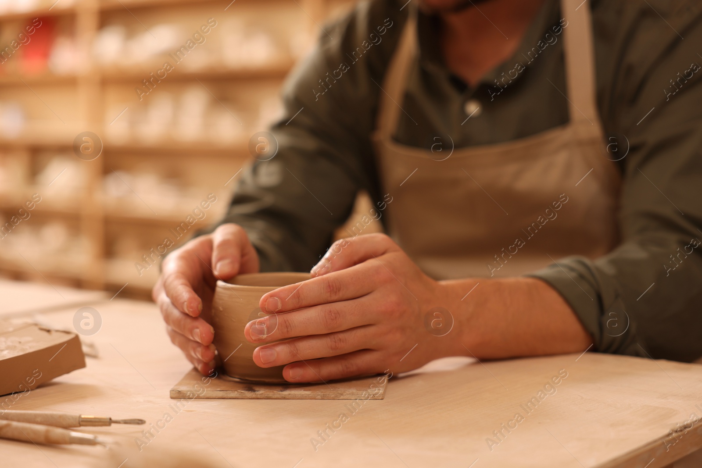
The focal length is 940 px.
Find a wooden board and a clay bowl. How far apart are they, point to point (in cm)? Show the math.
Wooden board: at (273, 390), depth ~ 79.4 cm
Clay bowl: at (237, 317), depth ~ 80.2 cm
Offset in the image plane ~ 6.9 cm
Depth offset = 80.2 - 79.4 = 0.8 cm
Total distance = sqrt(offset in the image plane**2 + depth offset**2) = sqrt(6.9**2 + 0.8**2) = 6.9 cm
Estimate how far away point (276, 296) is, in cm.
78.2
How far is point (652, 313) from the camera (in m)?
0.970
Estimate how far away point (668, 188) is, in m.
1.049
